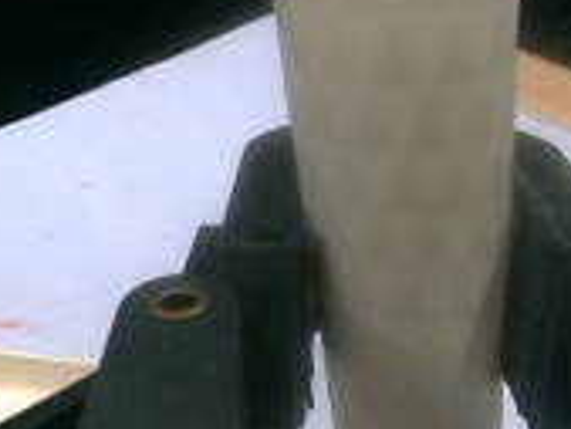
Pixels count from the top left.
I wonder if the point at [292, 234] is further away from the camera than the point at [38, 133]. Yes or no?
no
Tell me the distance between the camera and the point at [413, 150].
0.070m
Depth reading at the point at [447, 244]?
0.076m
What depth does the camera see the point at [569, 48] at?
1.608m
